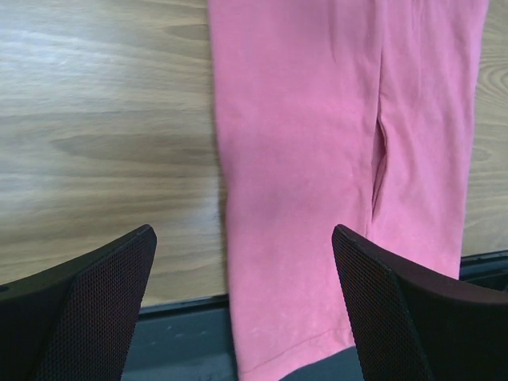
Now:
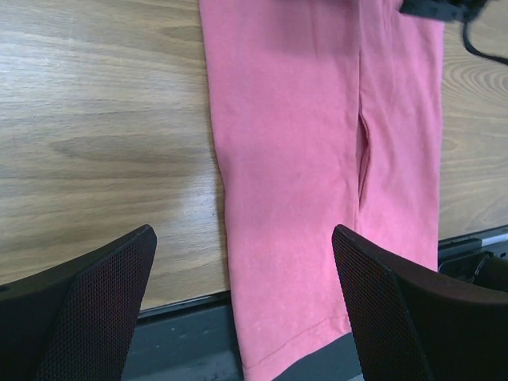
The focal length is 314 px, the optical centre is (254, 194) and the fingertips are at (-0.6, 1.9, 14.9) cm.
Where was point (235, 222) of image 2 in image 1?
[235, 225]
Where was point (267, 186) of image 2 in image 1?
[272, 192]
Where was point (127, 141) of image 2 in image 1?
[129, 140]
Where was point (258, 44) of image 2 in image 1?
[268, 44]
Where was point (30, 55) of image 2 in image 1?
[36, 53]
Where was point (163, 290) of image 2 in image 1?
[162, 289]
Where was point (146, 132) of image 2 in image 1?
[148, 132]
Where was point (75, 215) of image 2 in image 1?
[76, 212]
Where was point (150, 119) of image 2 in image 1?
[152, 119]
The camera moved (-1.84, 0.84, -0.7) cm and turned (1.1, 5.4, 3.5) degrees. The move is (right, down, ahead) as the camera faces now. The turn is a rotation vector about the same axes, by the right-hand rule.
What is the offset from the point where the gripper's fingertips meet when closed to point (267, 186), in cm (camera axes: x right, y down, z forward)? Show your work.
In image 1: (272, 192)
Lens distortion: small
Without the rotation = (272, 192) rotated by (-1.1, -5.4, -3.5) degrees = (242, 198)
Parallax in x = 242 − 267 = -25 px
Pixels from centre = 242 − 254 = -12 px
Depth = (focal length × move right − pixels from centre × move ahead) / parallax = (314 × (-1.84) − (-12) × (-0.7)) / (-25) = (-577.76 − 8.4) / (-25) = -586.16 / (-25) = 23.4 cm
Right of the camera = (x − centre x) × depth / focal length = (267 − 254) × 23.4 / 314 = 1.0 cm
Down from the camera = (y − centre y) × depth / focal length = (186 − 194) × 23.4 / 314 = -0.6 cm
From the fingertips = (right, down, depth) − fingertips = (1.0, -0.6, 23.4) − (-0.6, 1.9, 14.9) = (1.6, -2.5, 8.5) cm
Between the fingers? no
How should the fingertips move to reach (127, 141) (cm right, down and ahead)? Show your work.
In image 1: (129, 140)
Lens distortion: small
Without the rotation = (129, 140) rotated by (-1.1, -5.4, -3.5) degrees = (91, 153)
Parallax in x = 91 − 127 = -36 px
Pixels from centre = 91 − 254 = -163 px
Depth = (focal length × move right − pixels from centre × move ahead) / parallax = (314 × (-1.84) − (-163) × (-0.7)) / (-36) = (-577.76 − 114.1) / (-36) = -691.86 / (-36) = 19.2 cm
Right of the camera = (x − centre x) × depth / focal length = (127 − 254) × 19.2 / 314 = -7.8 cm
Down from the camera = (y − centre y) × depth / focal length = (141 − 194) × 19.2 / 314 = -3.2 cm
From the fingertips = (right, down, depth) − fingertips = (-7.8, -3.2, 19.2) − (-0.6, 1.9, 14.9) = (-7.2, -5.1, 4.3) cm
Between the fingers? no
